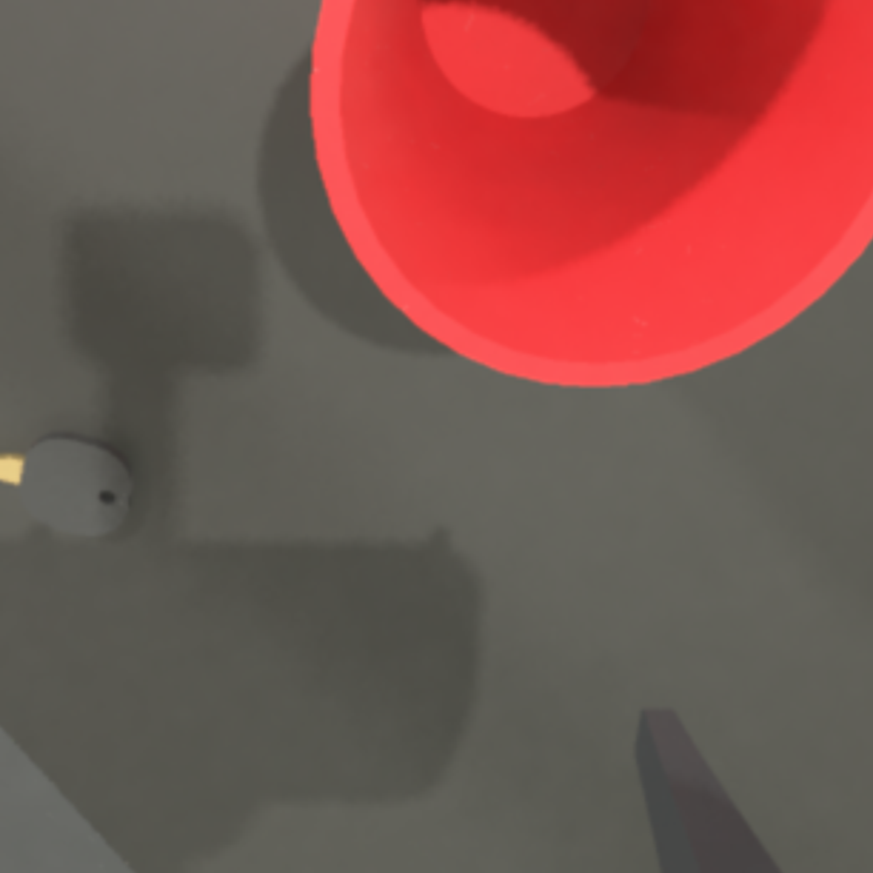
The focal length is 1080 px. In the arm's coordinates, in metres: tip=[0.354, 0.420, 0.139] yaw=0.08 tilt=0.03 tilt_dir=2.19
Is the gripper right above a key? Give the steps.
Key: at (44, 475)
Where the gripper would land: (343, 335)
Offset right in the picture ≈ -0.070 m
Offset up in the picture ≈ -0.035 m
Picture right, in the arm's axes = (cos(yaw), sin(yaw)) = (cos(0.08), sin(0.08)) = (0.997, 0.080)
Picture up, in the arm's axes = (-sin(yaw), cos(yaw)) = (-0.080, 0.997)
Move = offset right · picture right + offset up · picture up = -0.070 · (0.997, 0.080) + (-0.035) · (-0.080, 0.997) = (-0.067, -0.040) m
Goal = tip + move = (0.354, 0.420) + (-0.067, -0.040) = (0.287, 0.380) m
Distance to move = √((-0.067)² + (-0.040)²) = 0.078 m
Lined up (within 0.02 m)? 0.078 ≥ 0.02, so no
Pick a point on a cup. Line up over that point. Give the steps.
Cup: at (620, 129)
Where the gripper would land: (343, 335)
Offset right in the picture ≈ 0.050 m
Offset up in the picture ≈ 0.050 m
Picture right, in the arm's axes = (cos(yaw), sin(yaw)) = (cos(0.08), sin(0.08)) = (0.997, 0.080)
Picture up, in the arm's axes = (-sin(yaw), cos(yaw)) = (-0.080, 0.997)
Move = offset right · picture right + offset up · picture up = 0.050 · (0.997, 0.080) + 0.050 · (-0.080, 0.997) = (0.046, 0.054) m
Goal = tip + move = (0.354, 0.420) + (0.046, 0.054) = (0.400, 0.474) m
Distance to move = √(0.046² + 0.054²) = 0.071 m
Already lined up (within 0.02 m)? 0.071 ≥ 0.02, so no
